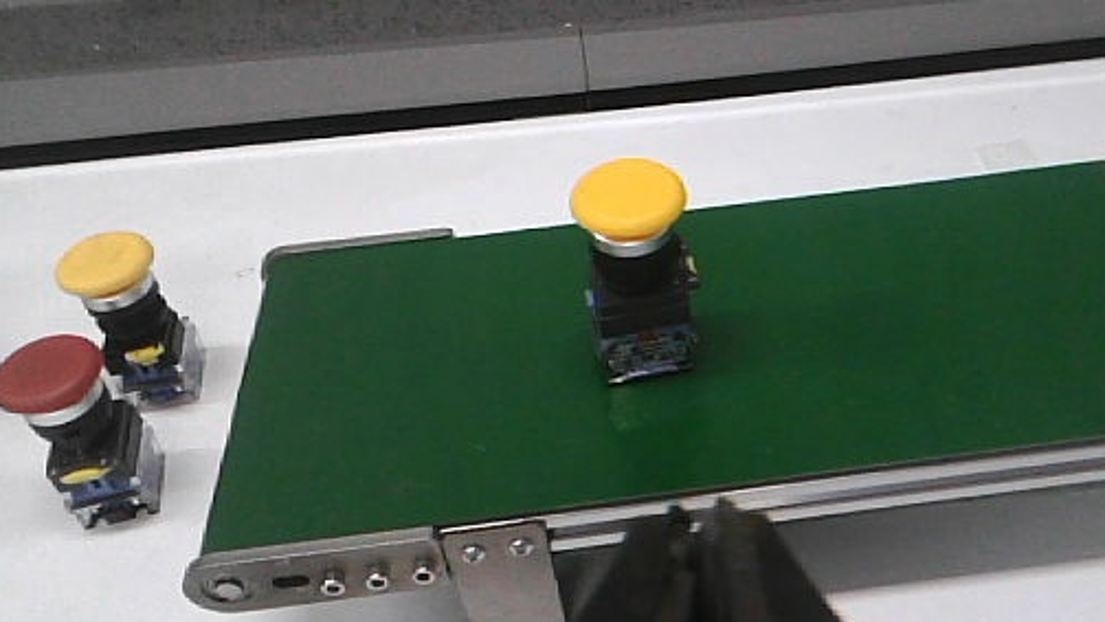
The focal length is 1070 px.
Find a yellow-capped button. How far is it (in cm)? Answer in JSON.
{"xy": [624, 201], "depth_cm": 35.0}
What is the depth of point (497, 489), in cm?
35.7
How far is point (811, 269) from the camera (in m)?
0.429
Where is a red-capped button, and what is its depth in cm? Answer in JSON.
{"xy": [49, 374], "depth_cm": 39.4}
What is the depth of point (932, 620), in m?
0.393
